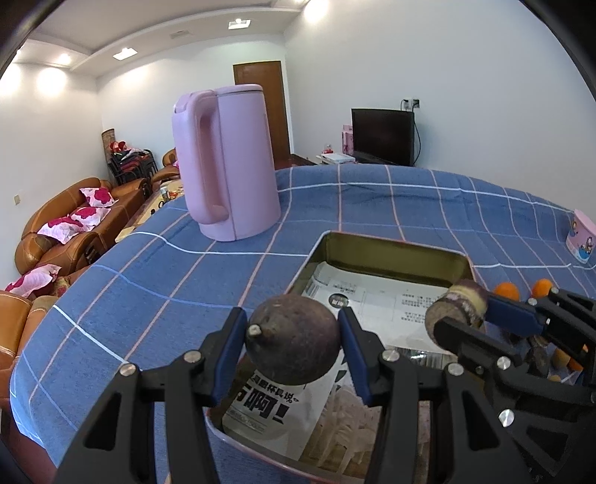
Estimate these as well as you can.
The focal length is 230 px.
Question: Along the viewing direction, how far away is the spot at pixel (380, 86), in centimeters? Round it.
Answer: 147 centimeters

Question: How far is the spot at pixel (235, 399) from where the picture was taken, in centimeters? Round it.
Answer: 12 centimeters

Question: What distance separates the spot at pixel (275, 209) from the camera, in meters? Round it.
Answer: 0.35 meters

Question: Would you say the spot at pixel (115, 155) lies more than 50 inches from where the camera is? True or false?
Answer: true

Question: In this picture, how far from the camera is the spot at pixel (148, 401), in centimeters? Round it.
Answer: 6 centimeters

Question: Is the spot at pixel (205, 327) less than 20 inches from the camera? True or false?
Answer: true

